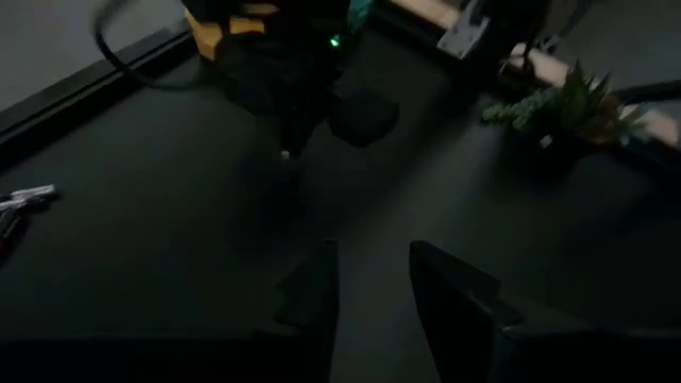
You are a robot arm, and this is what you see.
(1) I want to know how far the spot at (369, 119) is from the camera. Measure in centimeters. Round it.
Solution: Somewhere near 28 centimeters.
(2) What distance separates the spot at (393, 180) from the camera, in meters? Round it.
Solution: Estimated at 0.43 meters.
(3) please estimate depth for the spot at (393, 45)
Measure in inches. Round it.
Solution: Close to 23 inches.
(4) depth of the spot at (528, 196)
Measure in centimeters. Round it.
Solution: Roughly 46 centimeters.
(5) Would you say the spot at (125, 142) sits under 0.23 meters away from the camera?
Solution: no
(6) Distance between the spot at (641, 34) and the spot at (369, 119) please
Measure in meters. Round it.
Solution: Estimated: 3.29 meters.
